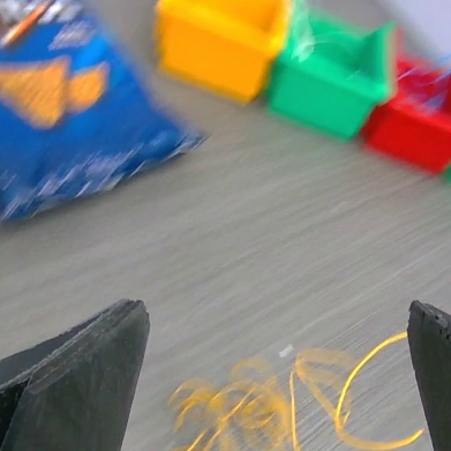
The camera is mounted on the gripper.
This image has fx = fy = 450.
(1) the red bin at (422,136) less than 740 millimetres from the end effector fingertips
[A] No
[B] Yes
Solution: [B]
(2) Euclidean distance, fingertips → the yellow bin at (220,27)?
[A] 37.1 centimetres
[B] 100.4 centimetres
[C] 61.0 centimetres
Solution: [A]
